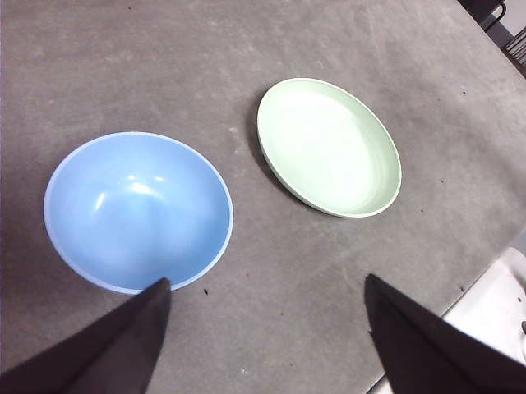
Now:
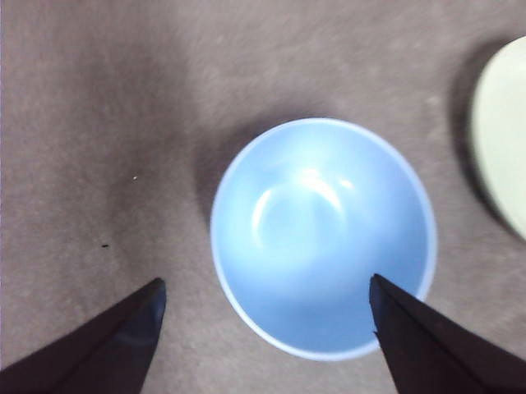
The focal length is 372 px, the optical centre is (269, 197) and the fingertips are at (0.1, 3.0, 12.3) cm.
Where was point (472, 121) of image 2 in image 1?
[259, 138]
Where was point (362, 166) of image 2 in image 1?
[177, 167]
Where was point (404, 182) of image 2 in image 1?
[210, 176]
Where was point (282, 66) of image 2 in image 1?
[107, 116]
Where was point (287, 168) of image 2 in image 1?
[115, 176]
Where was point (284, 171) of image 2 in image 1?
[114, 178]
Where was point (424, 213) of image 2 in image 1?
[225, 195]
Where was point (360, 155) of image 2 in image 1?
[173, 159]
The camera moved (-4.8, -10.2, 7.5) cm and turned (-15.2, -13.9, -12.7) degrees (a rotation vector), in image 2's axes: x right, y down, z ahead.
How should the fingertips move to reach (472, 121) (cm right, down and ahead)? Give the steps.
Same point in image 1: (259, 138)
Lens distortion: small
With the camera's turn undone = (259, 138) rotated by (15.2, 13.9, 12.7) degrees = (380, 37)
Shift in x = 380 - 472 = -92 px
Pixels from centre = 380 - 269 = 111 px
Depth = (focal length * move right - pixels from centre * move ahead) / shift = (372 * (-4.8) - 111 * 7.5) / (-92) = (-1785.6 - 832.5) / (-92) = -2618.1 / (-92) = 28.5 cm
Right of the camera: about 15.4 cm
Down from the camera: about -5.8 cm
Offset = (right, down, depth) - fingertips = (15.4, -5.8, 28.5) - (0.1, 3.0, 12.3) = (15.3, -8.8, 16.2) cm
Between the fingers? no
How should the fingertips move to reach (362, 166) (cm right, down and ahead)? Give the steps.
Same point in image 1: (177, 167)
Lens distortion: small
With the camera's turn undone = (177, 167) rotated by (15.2, 13.9, 12.7) degrees = (286, 55)
Shift in y = 55 - 166 = -111 px
Pixels from centre = 55 - 197 = -142 px
Depth = (focal length * move down - pixels from centre * move ahead) / shift = (372 * (-10.2) - (-142) * 7.5) / (-111) = (-3794.4 - (-1065)) / (-111) = -2729.4 / (-111) = 24.6 cm
Right of the camera = (x - centre x) * depth / focal length = (362 - 269) * 24.6 / 372 = 6.2 cm
Down from the camera = (y - centre y) * depth / focal length = (166 - 197) * 24.6 / 372 = -2.1 cm
Offset = (right, down, depth) - fingertips = (6.2, -2.1, 24.6) - (0.1, 3.0, 12.3) = (6.1, -5.1, 12.3) cm
Between the fingers? no
